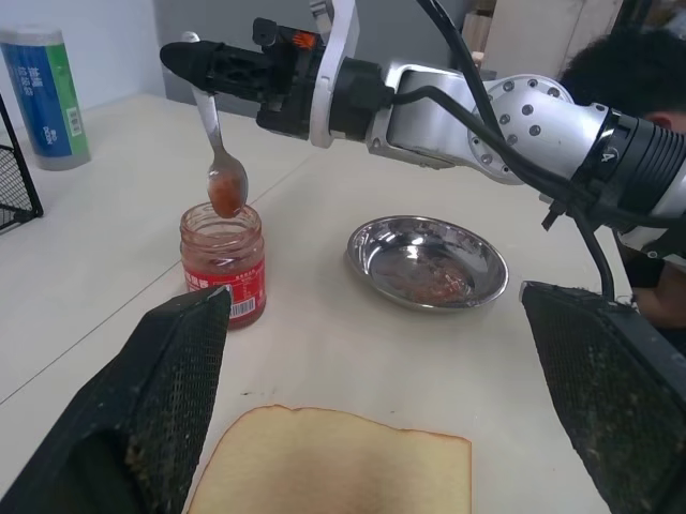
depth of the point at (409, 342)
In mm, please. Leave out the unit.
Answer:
310
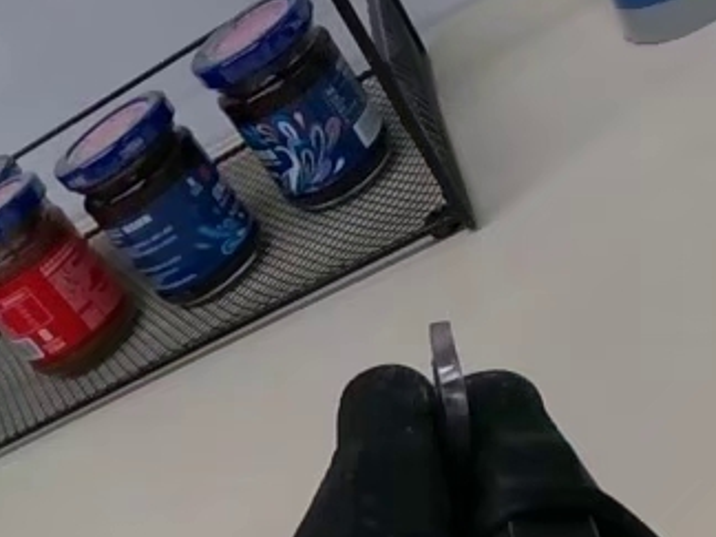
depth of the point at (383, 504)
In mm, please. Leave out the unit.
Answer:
67
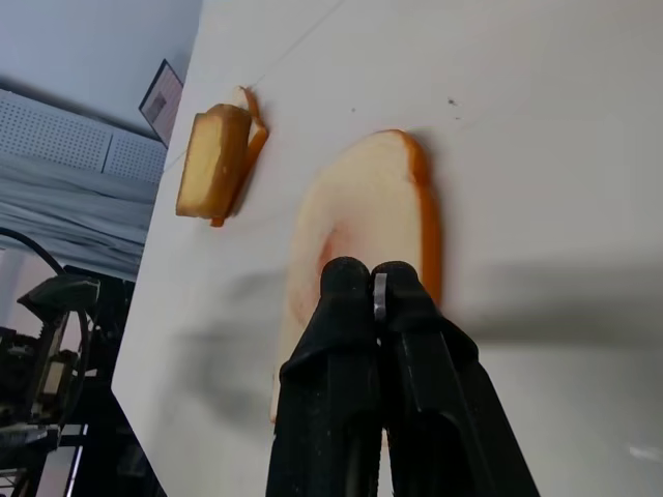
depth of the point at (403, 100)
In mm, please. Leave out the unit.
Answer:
202
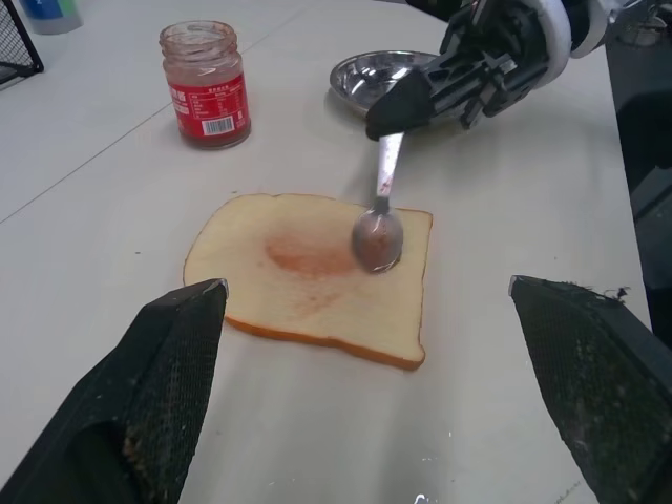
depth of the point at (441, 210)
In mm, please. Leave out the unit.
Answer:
276
